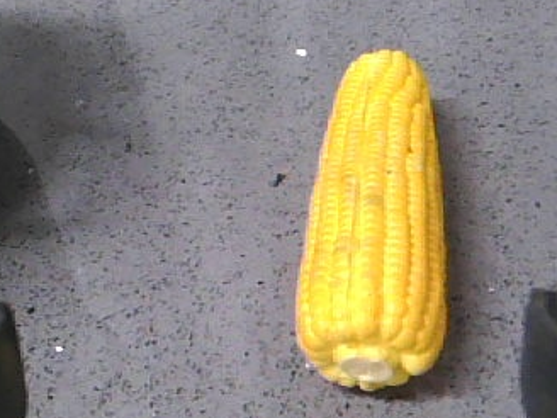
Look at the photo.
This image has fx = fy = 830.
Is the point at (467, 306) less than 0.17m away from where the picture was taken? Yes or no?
no
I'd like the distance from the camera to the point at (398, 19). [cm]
45.6
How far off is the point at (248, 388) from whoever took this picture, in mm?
309
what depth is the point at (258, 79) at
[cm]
43.3
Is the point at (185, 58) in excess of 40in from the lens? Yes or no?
no
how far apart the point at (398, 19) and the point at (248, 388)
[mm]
237
